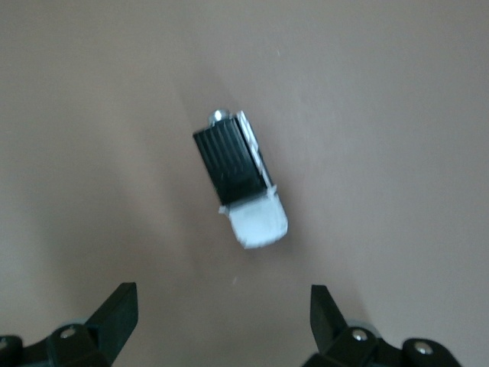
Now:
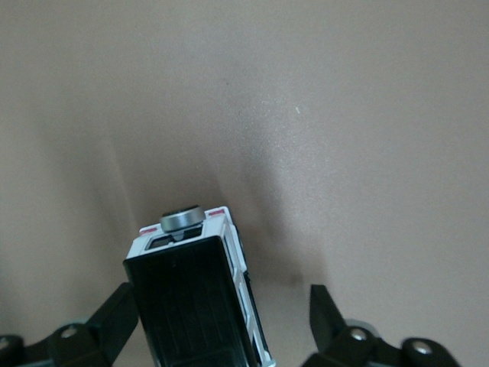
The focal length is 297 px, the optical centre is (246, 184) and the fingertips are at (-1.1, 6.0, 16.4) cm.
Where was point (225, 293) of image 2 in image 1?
[243, 142]
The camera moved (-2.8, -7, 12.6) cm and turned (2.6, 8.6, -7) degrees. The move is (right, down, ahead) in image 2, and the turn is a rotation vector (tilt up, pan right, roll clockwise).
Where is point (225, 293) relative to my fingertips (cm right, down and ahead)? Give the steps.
Same point in image 1: (243, 142)
Lens distortion: small
With the camera's turn undone = (243, 142) rotated by (-2.6, -8.6, 7) degrees = (203, 152)
Disparity in y = 152 − 293 = -141 px
Pixels from centre = 152 − 184 = -32 px
Depth = (focal length × move down − pixels from centre × move ahead) ÷ disparity = (297 × (-7) − (-32) × 12.6) ÷ (-141) = (-2079 − (-403.2)) ÷ (-141) = -1675.8 ÷ (-141) = 11.9 cm
Right of the camera = (x − centre x) × depth ÷ focal length = (225 − 246) × 11.9 ÷ 297 = -0.8 cm
Down from the camera = (y − centre y) × depth ÷ focal length = (293 − 184) × 11.9 ÷ 297 = 4.4 cm
From the fingertips = (right, down, depth) − fingertips = (-0.8, 4.4, 11.9) − (-1.1, 6.0, 16.4) = (0.3, -1.6, -4.5) cm
If I closed now, would that point be between the fingertips? no
